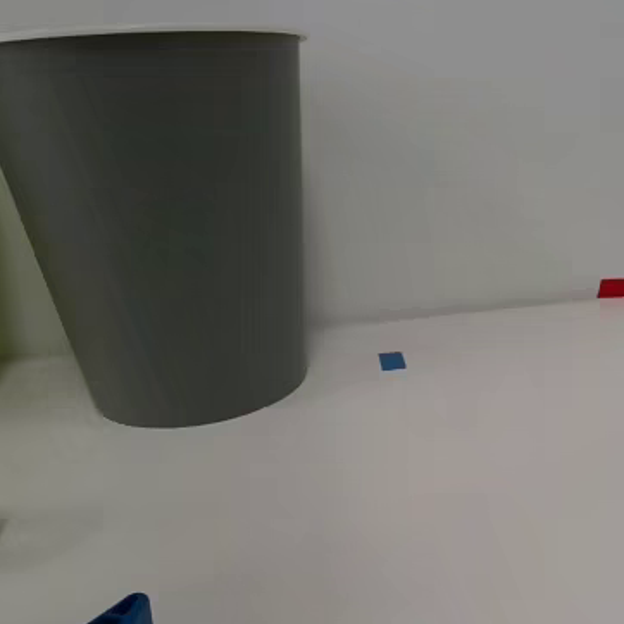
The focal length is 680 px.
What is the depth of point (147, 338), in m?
0.42
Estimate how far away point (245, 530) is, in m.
0.34
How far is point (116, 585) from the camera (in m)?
0.30
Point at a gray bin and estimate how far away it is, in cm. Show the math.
Pixel: (164, 211)
Opposite edges: (146, 32), (151, 427)
Size in pixels = √((151 − 146)² + (427 − 32)²) = 395 px
Real size ≈ 23.3 cm
Depth = focal length × real size / size in pixels = 680 × 23.3 / 395 = 40.1 cm
